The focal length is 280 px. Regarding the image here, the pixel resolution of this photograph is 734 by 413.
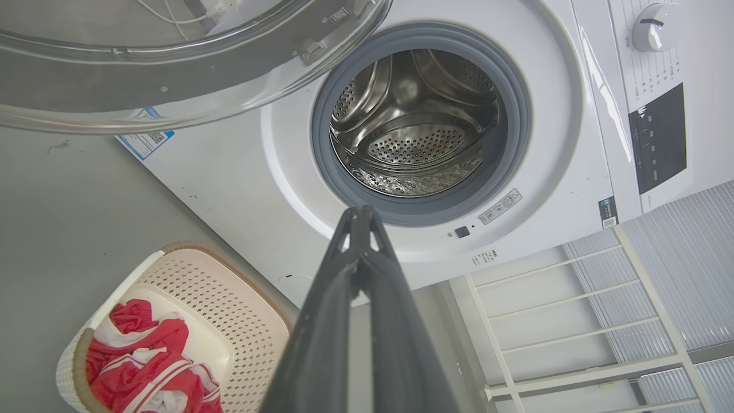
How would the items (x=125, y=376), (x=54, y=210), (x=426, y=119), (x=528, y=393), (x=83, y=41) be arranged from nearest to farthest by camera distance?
1. (x=83, y=41)
2. (x=125, y=376)
3. (x=54, y=210)
4. (x=426, y=119)
5. (x=528, y=393)

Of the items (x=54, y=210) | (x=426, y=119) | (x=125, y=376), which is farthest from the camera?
(x=426, y=119)

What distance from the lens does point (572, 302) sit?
1.678 meters

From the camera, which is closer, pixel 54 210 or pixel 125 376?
pixel 125 376

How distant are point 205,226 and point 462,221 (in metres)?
0.542

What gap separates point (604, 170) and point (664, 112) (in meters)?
0.109

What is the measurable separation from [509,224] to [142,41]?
565 millimetres

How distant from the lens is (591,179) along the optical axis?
17.36 inches

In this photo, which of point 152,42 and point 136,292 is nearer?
point 152,42

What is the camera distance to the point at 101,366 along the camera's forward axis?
0.329m

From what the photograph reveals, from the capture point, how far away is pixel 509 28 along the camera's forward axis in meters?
0.358

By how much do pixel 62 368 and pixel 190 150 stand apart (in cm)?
34.5

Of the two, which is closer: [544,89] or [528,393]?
[544,89]

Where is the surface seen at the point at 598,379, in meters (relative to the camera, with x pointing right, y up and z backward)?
(1.330, -1.025, -1.515)

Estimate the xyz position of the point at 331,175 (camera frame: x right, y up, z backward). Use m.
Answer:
(-0.060, 0.042, -0.512)

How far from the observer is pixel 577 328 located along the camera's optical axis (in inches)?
64.09

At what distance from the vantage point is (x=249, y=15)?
237 millimetres

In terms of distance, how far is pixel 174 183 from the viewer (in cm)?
54.1

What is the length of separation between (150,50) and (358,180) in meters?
0.387

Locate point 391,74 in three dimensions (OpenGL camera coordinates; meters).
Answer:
(0.073, 0.336, -0.756)

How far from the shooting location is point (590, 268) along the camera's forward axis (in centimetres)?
163.9

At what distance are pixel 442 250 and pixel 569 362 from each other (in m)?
1.717

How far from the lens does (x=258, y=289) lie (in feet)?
1.608
